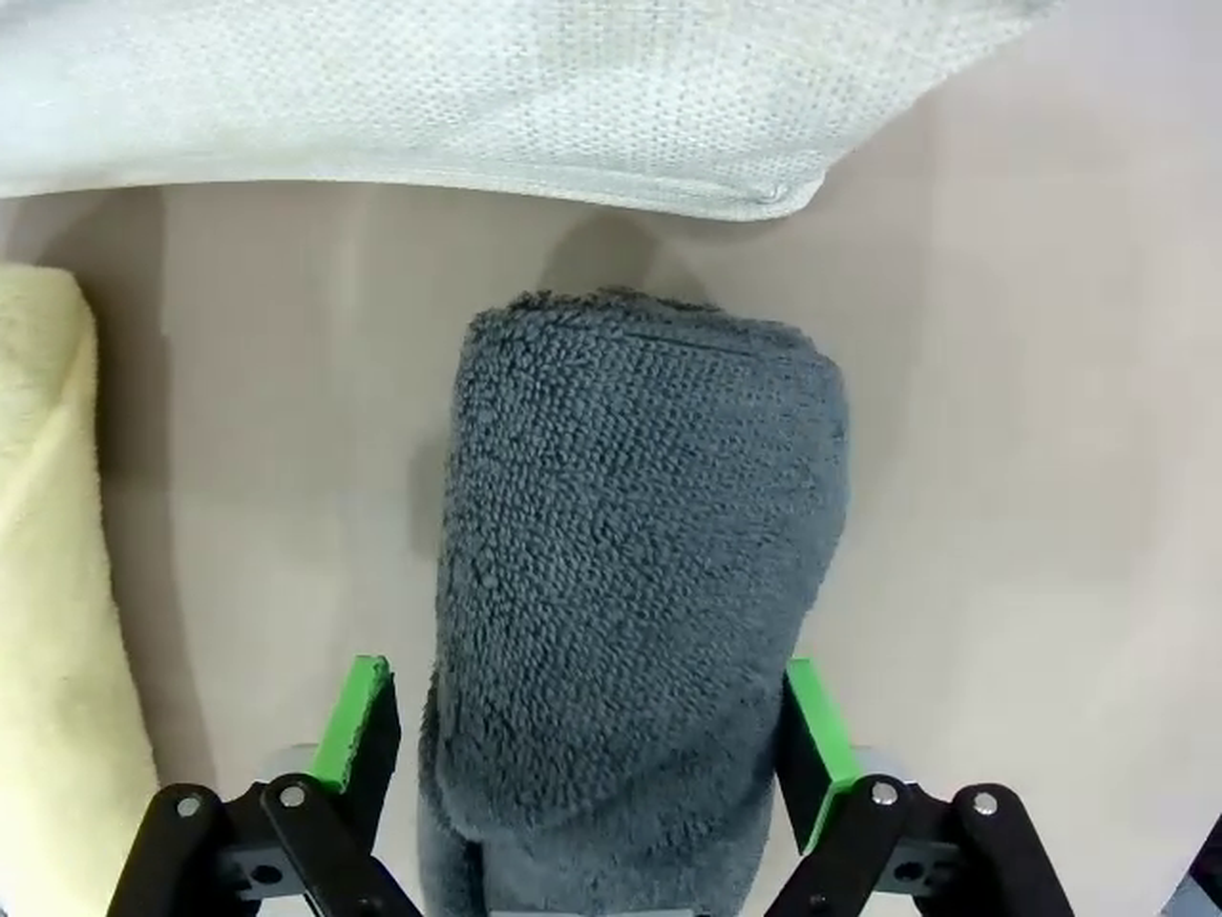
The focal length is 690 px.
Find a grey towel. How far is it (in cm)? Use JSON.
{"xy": [640, 574], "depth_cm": 10.1}
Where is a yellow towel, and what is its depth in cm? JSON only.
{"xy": [48, 574], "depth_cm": 13.2}
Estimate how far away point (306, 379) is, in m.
0.168
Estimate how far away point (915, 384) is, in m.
0.169
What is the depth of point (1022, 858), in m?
0.071
